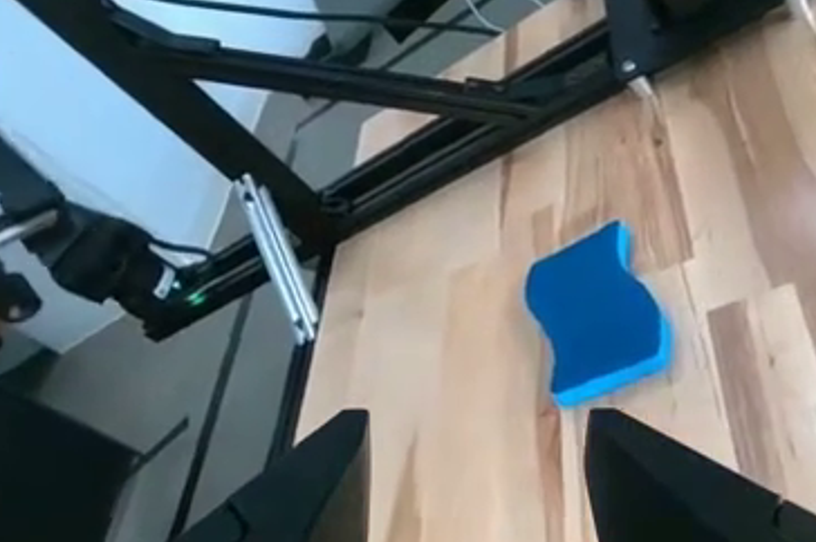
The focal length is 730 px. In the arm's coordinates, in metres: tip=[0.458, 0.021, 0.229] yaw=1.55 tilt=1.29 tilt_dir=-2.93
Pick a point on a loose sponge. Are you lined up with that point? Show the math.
Loose sponge: at (599, 312)
Spot straight below the gripper: below the image
Offset right in the image ≈ -0.046 m
Offset up in the image ≈ 0.240 m
Image right, in the arm's axes = (cos(yaw), sin(yaw)) = (cos(1.55), sin(1.55)) = (0.021, 1.000)
Image up, in the arm's axes = (-sin(yaw), cos(yaw)) = (-1.000, 0.021)
Move = offset right · image right + offset up · image up = -0.046 · (0.021, 1.000) + 0.240 · (-1.000, 0.021) = (-0.241, -0.041) m
New position = tip + move = (0.458, 0.021) + (-0.241, -0.041) = (0.217, -0.020) m
Distance to move = √((-0.241)² + (-0.041)²) = 0.244 m
Lined up (within 0.02 m)? 0.244 ≥ 0.02, so no
